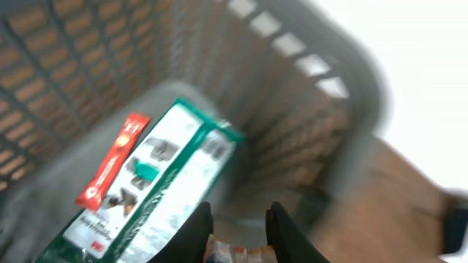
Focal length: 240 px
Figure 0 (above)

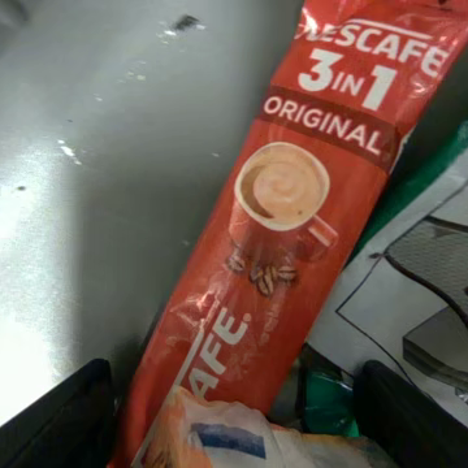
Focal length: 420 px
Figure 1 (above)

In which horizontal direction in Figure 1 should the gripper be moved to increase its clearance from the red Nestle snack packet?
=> Left
